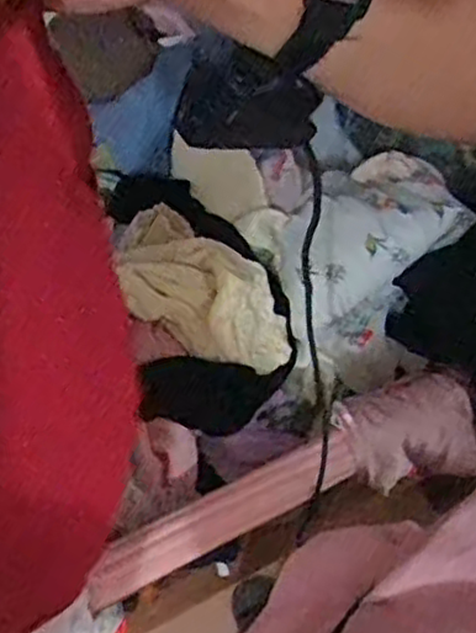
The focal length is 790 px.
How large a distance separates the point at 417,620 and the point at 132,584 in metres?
0.325

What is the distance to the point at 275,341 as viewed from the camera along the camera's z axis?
0.847 m

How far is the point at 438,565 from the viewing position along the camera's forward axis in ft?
1.339

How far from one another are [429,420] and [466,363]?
0.217 meters

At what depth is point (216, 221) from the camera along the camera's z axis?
0.891m

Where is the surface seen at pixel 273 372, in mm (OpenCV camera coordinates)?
(38, 60, 850)

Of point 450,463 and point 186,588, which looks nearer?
point 450,463

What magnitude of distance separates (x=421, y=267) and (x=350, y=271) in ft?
0.269

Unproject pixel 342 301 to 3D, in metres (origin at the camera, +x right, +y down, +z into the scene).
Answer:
(0.116, -0.017, 0.883)

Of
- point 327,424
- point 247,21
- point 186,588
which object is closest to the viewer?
point 247,21

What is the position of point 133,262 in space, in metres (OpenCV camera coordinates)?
(-0.106, -0.055, 0.798)

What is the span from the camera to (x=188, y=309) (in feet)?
2.660

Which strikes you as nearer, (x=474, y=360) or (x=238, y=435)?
(x=238, y=435)

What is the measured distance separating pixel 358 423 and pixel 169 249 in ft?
0.845

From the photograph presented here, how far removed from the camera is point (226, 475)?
33.06 inches

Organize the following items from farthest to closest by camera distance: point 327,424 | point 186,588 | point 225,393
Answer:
point 186,588 → point 225,393 → point 327,424

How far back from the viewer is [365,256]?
86.6 centimetres

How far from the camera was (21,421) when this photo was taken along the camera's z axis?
1.147 feet

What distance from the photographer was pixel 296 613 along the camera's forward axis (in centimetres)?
57.5

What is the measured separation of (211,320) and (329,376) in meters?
0.185

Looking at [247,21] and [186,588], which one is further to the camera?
[186,588]

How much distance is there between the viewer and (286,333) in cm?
86.1

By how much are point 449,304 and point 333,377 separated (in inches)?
6.19
